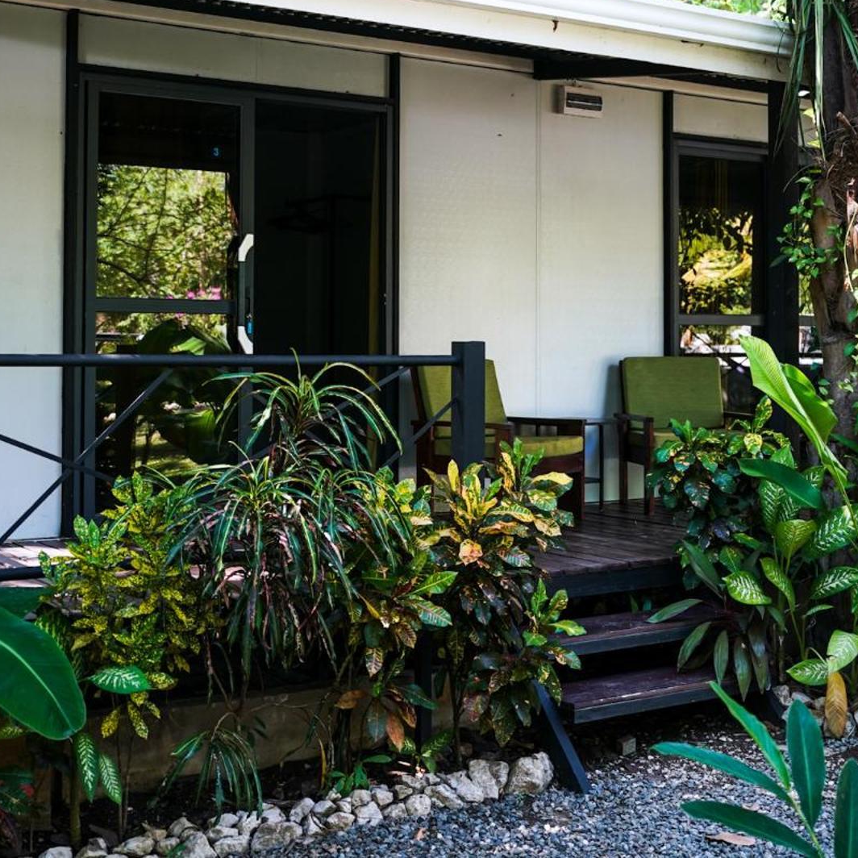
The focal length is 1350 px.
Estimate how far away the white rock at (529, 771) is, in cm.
459.0
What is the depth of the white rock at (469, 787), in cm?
452.0
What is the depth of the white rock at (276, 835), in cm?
414.5
